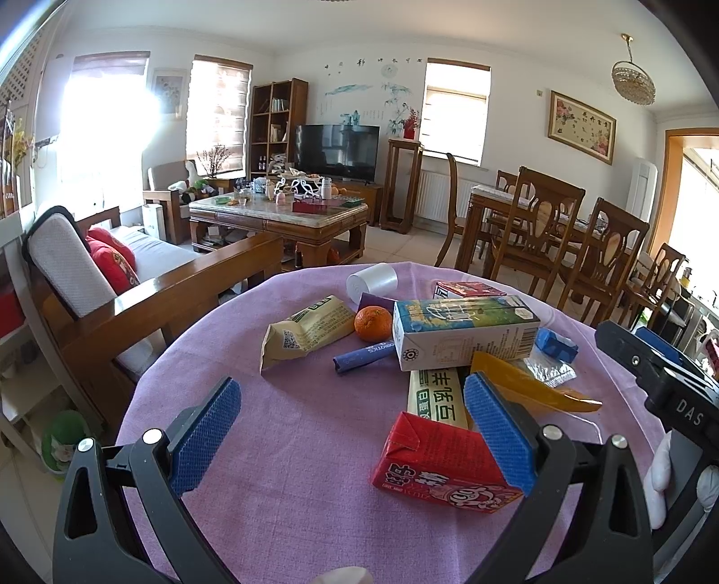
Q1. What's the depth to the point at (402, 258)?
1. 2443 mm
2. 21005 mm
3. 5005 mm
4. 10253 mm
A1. 1

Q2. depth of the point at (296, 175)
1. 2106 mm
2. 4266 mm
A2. 1

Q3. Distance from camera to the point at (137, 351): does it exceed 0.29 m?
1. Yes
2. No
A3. 1

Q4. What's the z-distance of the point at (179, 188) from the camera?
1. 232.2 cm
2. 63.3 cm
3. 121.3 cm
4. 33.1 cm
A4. 1

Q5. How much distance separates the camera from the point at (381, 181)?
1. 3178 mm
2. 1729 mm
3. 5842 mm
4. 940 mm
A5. 1

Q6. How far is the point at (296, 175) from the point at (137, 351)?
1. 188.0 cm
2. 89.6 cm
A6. 1

